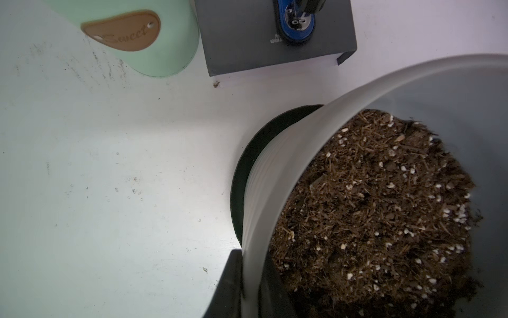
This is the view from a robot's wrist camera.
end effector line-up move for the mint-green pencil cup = left 8.6 centimeters / up 10.9 centimeters
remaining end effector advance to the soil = 3.8 centimeters
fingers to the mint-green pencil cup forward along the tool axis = 11.6 centimeters
